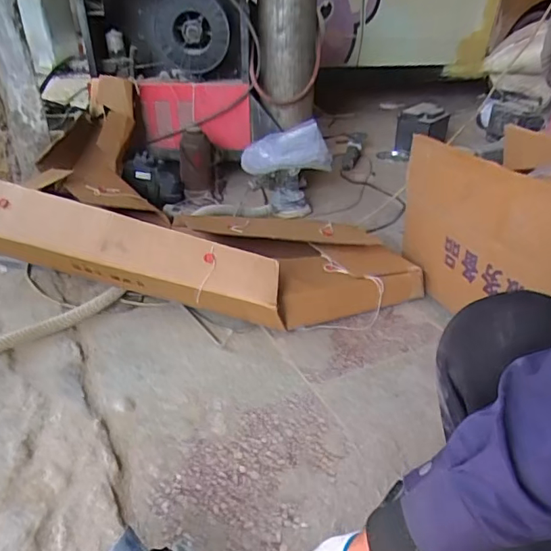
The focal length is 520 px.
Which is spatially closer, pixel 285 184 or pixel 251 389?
pixel 251 389

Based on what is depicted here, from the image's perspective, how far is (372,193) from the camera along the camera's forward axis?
6.427ft

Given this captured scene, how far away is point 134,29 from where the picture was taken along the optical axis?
76.53 inches

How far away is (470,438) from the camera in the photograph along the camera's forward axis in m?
0.368

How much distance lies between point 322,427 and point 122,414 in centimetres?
39.2

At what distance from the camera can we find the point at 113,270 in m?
1.185

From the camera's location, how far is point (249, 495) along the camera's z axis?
85.2 centimetres

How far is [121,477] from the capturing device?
88.1 centimetres

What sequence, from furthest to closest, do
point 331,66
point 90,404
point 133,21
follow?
1. point 331,66
2. point 133,21
3. point 90,404

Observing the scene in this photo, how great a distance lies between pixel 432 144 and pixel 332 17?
4.364 ft

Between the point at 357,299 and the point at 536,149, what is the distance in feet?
1.671

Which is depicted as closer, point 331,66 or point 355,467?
point 355,467

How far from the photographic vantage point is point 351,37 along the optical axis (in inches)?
99.70

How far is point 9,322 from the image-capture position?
122.5cm

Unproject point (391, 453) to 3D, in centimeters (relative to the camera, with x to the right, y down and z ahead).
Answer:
(21.8, 33.4, 94.7)

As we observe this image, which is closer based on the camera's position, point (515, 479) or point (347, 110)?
point (515, 479)

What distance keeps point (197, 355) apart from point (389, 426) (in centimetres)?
44.9

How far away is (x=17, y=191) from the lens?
1220mm

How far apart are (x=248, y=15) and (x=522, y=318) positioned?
173.3cm

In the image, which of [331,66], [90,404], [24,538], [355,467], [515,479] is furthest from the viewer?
[331,66]

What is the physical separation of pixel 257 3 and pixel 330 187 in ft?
2.280

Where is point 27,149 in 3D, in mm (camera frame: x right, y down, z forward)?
(-823, -414, 1754)

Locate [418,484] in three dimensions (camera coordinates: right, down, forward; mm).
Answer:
(113, 165, 397)
